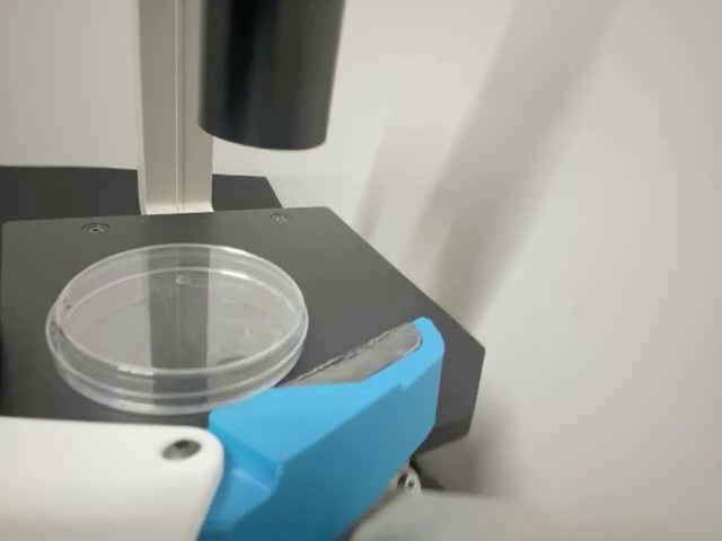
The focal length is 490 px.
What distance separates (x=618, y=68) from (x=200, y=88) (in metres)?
0.195

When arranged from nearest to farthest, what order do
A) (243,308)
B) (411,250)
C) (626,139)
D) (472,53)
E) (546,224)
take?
(243,308) < (626,139) < (546,224) < (472,53) < (411,250)

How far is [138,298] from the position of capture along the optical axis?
0.189 meters

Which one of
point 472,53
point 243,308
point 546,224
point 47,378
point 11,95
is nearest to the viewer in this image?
point 47,378

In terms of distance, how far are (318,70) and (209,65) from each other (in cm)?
3.4

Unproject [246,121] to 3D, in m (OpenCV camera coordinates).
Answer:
(-0.036, -0.046, 0.153)

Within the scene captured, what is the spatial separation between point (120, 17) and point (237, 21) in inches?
27.00

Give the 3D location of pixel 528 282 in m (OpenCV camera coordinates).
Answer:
(0.100, 0.008, 0.296)

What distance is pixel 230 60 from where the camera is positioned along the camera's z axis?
0.483ft

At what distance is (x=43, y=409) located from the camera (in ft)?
0.494

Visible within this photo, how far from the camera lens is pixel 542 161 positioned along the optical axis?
0.919ft

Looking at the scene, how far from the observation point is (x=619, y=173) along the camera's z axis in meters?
0.243

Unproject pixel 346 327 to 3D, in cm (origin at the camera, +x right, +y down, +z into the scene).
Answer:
(-0.7, 2.5, 21.4)

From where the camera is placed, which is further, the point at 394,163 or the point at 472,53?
the point at 394,163

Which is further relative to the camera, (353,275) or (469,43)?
(469,43)

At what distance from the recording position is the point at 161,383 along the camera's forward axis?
153mm

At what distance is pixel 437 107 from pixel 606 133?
0.447 feet

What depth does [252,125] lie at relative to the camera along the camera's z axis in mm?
154

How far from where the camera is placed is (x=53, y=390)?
158 mm

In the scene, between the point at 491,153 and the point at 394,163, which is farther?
the point at 394,163

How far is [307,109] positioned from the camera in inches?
6.12

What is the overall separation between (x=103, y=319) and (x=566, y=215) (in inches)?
9.02

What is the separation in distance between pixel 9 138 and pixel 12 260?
649 millimetres
